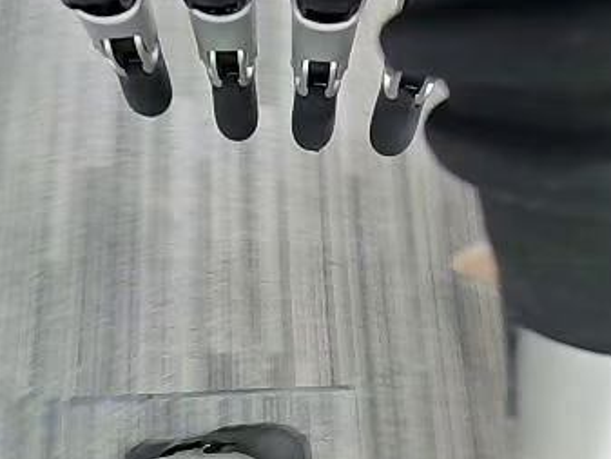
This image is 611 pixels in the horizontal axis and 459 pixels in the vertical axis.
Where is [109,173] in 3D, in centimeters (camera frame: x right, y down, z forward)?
(-21.7, -6.2, 62.3)

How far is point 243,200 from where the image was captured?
0.644 m

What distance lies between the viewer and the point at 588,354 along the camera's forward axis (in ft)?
0.226

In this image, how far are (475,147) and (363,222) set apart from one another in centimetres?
60.8

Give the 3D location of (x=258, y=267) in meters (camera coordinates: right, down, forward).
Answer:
(-0.053, 0.043, 0.624)

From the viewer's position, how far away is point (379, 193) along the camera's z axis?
0.689 metres

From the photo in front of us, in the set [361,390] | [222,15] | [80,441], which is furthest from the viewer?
[361,390]

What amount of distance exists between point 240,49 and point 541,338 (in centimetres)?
12.1

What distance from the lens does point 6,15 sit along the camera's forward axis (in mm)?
656

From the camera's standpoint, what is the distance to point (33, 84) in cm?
63.6

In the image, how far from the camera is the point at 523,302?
0.073m

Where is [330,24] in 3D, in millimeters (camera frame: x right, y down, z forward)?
(6, -52, 150)

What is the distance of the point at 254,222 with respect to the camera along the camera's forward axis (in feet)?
2.096

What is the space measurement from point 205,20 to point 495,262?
0.104 meters

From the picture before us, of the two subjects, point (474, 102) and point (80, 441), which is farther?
point (80, 441)

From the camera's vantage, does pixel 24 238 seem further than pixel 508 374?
Yes

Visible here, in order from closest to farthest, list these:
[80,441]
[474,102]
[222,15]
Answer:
[474,102]
[222,15]
[80,441]

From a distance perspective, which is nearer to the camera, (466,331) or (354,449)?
(354,449)

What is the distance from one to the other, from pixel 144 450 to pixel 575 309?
0.558m

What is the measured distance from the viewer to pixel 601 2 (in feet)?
0.169

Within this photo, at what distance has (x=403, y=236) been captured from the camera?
2.224ft

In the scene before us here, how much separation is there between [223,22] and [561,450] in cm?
12.2

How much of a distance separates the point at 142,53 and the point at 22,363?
0.501m
